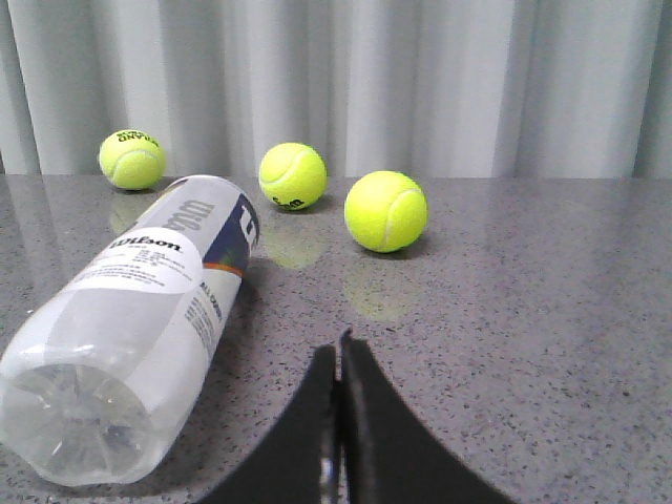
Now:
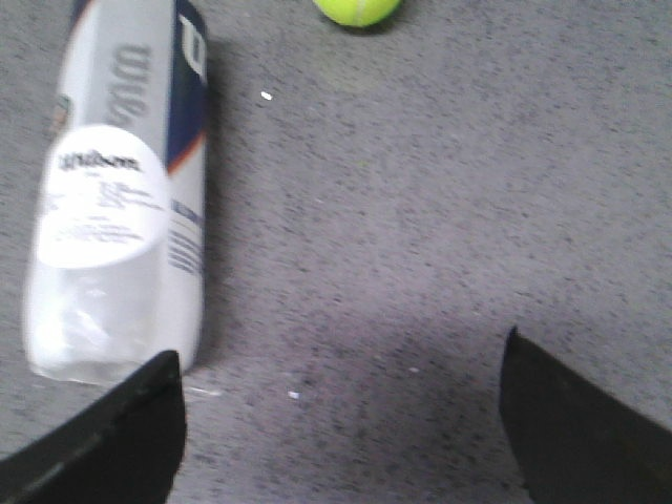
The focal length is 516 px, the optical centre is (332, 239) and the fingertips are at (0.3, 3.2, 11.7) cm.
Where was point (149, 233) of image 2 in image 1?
[172, 285]
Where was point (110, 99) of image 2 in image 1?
[172, 218]
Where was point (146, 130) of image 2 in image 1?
[194, 236]
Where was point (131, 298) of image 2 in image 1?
[135, 318]
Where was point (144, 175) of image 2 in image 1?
[183, 255]
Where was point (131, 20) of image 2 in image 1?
[205, 192]
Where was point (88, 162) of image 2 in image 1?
[138, 241]
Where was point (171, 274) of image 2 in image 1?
[183, 322]
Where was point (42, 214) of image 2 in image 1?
[80, 272]
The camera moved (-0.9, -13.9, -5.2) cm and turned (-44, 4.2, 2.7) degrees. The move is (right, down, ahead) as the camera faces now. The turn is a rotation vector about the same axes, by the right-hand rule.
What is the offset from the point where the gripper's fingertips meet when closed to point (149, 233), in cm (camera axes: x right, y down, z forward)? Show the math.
Match in image 1: (172, 285)
Lens distortion: small
With the camera's turn undone = (172, 285) rotated by (44, -4.2, -2.7) degrees = (68, -171)
Disparity in y = -171 - 233 = -404 px
Pixels from centre = -171 - 239 = -410 px
Depth = (focal length * move down - pixels from centre * move ahead) / disparity = (516 * (-13.9) - (-410) * (-5.2)) / (-404) = (-7172.4 - 2132) / (-404) = -9304.4 / (-404) = 23.0 cm
Right of the camera = (x - centre x) * depth / focal length = (149 - 332) * 23.0 / 516 = -8.2 cm
Down from the camera = (y - centre y) * depth / focal length = (233 - 239) * 23.0 / 516 = -0.3 cm
Offset = (right, down, depth) - fingertips = (-8.2, -0.3, 23.0) - (0.3, 3.2, 11.7) = (-8.5, -3.5, 11.3) cm
Between the fingers? no
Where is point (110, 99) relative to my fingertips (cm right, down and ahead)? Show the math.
Match in image 1: (172, 218)
Lens distortion: small
With the camera's turn undone = (172, 218) rotated by (44, -4.2, -2.7) degrees = (31, -297)
Disparity in y = -297 - 99 = -396 px
Pixels from centre = -297 - 239 = -536 px
Depth = (focal length * move down - pixels from centre * move ahead) / disparity = (516 * (-13.9) - (-536) * (-5.2)) / (-396) = (-7172.4 - 2787.2) / (-396) = -9959.6 / (-396) = 25.2 cm
Right of the camera = (x - centre x) * depth / focal length = (110 - 332) * 25.2 / 516 = -10.8 cm
Down from the camera = (y - centre y) * depth / focal length = (99 - 239) * 25.2 / 516 = -6.8 cm
Offset = (right, down, depth) - fingertips = (-10.8, -6.8, 25.2) - (0.3, 3.2, 11.7) = (-11.1, -10.0, 13.5) cm
Between the fingers? no
